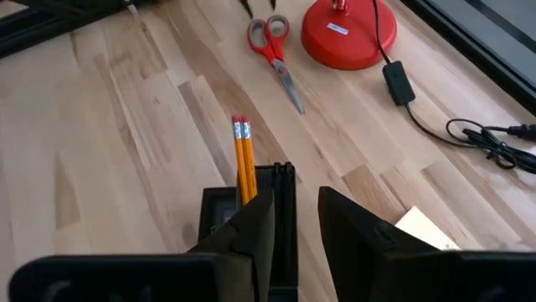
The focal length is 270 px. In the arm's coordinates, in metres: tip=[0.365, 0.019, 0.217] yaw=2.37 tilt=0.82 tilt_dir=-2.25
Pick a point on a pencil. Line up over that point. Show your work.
Pencil: pixel (237, 125)
Going straight down, the gripper lands at: (302, 254)
Error right in the image ≈ -0.051 m
Error up in the image ≈ 0.091 m
Image right, in the arm's axes = (cos(yaw), sin(yaw)) = (cos(2.37), sin(2.37)) = (-0.717, 0.697)
Image up, in the arm's axes = (-sin(yaw), cos(yaw)) = (-0.697, -0.717)
Move = error right × image right + error up × image up = -0.051 × (-0.717, 0.697) + 0.091 × (-0.697, -0.717) = (-0.027, -0.101) m
Goal = tip + move = (0.365, 0.019) + (-0.027, -0.101) = (0.338, -0.082) m
Length of the move = √((-0.027)² + (-0.101)²) = 0.105 m
Already lined up (within 0.02 m)? 0.105 ≥ 0.02, so no
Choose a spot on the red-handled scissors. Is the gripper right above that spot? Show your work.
Red-handled scissors: pixel (266, 33)
Going straight down, the gripper lands at: (302, 254)
Error right in the image ≈ -0.043 m
Error up in the image ≈ 0.340 m
Image right, in the arm's axes = (cos(yaw), sin(yaw)) = (cos(2.37), sin(2.37)) = (-0.717, 0.697)
Image up, in the arm's axes = (-sin(yaw), cos(yaw)) = (-0.697, -0.717)
Move = error right × image right + error up × image up = -0.043 × (-0.717, 0.697) + 0.340 × (-0.697, -0.717) = (-0.206, -0.274) m
Goal = tip + move = (0.365, 0.019) + (-0.206, -0.274) = (0.159, -0.255) m
Length of the move = √((-0.206)² + (-0.274)²) = 0.343 m
Lined up (within 0.02 m)? 0.343 ≥ 0.02, so no
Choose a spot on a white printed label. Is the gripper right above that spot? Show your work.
White printed label: pixel (332, 26)
Going straight down, the gripper lands at: (302, 254)
Error right in the image ≈ 0.060 m
Error up in the image ≈ 0.329 m
Image right, in the arm's axes = (cos(yaw), sin(yaw)) = (cos(2.37), sin(2.37)) = (-0.717, 0.697)
Image up, in the arm's axes = (-sin(yaw), cos(yaw)) = (-0.697, -0.717)
Move = error right × image right + error up × image up = 0.060 × (-0.717, 0.697) + 0.329 × (-0.697, -0.717) = (-0.272, -0.194) m
Goal = tip + move = (0.365, 0.019) + (-0.272, -0.194) = (0.093, -0.175) m
Length of the move = √((-0.272)² + (-0.194)²) = 0.334 m
Lined up (within 0.02 m)? 0.334 ≥ 0.02, so no
